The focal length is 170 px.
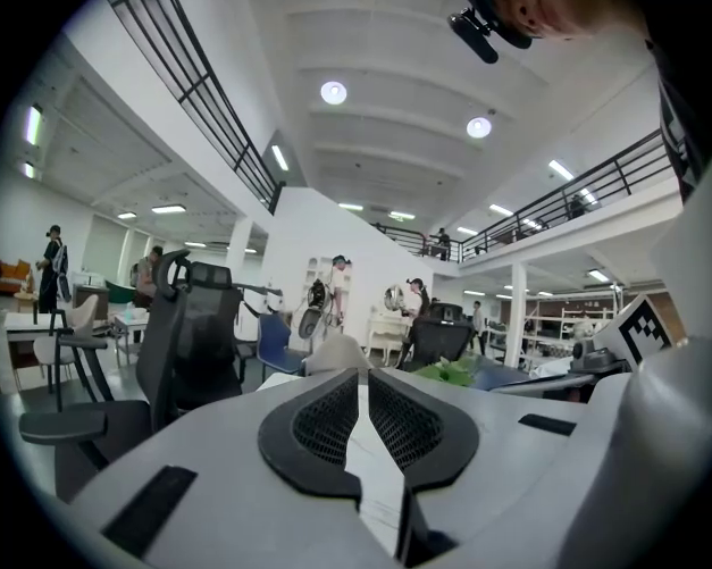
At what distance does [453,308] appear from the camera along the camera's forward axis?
123.4 cm

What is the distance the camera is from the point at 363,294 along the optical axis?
138.51 inches

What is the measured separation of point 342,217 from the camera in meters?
3.753

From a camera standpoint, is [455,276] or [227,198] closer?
[227,198]

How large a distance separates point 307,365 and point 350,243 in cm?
296.8

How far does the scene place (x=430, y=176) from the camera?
5.446 meters

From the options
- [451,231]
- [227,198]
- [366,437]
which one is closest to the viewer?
[366,437]

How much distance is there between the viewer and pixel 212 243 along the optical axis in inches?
189.64

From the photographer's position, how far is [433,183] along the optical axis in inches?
225.73

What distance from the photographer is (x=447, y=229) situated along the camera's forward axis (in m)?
7.642

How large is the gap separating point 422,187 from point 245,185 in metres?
6.211

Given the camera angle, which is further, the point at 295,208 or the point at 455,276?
the point at 455,276

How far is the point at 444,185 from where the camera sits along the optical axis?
5691mm

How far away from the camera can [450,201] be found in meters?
6.244

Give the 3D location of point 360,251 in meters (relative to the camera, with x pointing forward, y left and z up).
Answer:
(3.655, -0.097, 0.714)

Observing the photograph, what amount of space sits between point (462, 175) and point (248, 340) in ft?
25.608

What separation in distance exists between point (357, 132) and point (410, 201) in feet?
12.248

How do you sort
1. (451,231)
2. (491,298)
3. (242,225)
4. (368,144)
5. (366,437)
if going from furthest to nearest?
(451,231) > (491,298) > (368,144) > (242,225) > (366,437)

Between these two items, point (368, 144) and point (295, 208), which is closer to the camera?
point (295, 208)

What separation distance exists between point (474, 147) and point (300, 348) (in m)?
7.191

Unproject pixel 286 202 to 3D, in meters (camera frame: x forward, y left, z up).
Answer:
(3.726, 1.659, 1.952)

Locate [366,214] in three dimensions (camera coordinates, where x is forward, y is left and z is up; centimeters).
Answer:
(766.8, -46.6, 330.2)

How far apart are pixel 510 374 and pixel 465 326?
625 mm
